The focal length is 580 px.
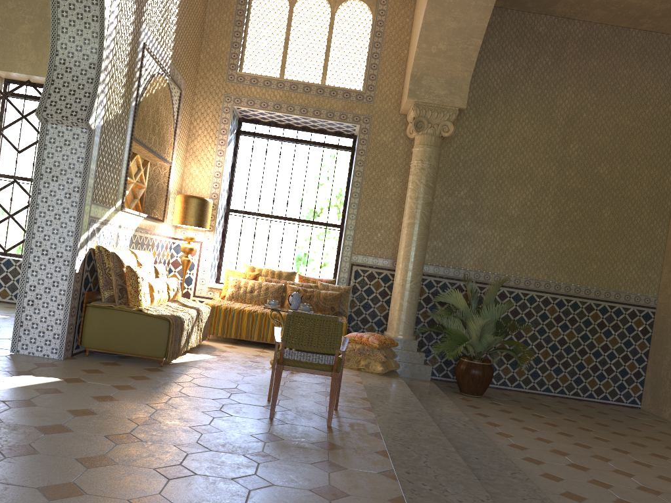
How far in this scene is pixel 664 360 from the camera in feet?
40.5

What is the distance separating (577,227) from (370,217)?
4611 mm

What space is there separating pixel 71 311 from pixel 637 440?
9118 mm

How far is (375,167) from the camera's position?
12.9 metres

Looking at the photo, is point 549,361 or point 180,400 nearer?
point 180,400

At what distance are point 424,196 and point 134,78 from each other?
5910 mm

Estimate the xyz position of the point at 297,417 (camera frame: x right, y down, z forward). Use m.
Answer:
(-0.43, 1.88, 6.49)

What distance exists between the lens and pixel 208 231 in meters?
12.8

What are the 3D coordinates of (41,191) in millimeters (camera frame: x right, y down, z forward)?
(-3901, -791, 7792)

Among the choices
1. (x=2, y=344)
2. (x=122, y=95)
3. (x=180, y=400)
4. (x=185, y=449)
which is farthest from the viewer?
(x=122, y=95)

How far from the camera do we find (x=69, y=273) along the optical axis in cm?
774

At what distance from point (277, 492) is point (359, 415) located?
2.85 metres

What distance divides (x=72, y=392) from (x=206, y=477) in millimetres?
2637

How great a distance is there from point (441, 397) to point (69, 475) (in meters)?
7.05

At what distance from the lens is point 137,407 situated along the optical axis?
5.98m

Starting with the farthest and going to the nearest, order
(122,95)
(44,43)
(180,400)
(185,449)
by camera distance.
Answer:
1. (44,43)
2. (122,95)
3. (180,400)
4. (185,449)

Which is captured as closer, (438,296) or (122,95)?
(122,95)

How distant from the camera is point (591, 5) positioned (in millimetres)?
12478

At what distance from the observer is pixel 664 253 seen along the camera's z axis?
13048mm

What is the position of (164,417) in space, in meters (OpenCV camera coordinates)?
(-1.71, 1.67, 5.77)

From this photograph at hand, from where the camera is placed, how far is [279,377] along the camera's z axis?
649cm

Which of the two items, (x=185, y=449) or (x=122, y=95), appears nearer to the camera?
(x=185, y=449)

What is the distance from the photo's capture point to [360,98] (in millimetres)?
12985
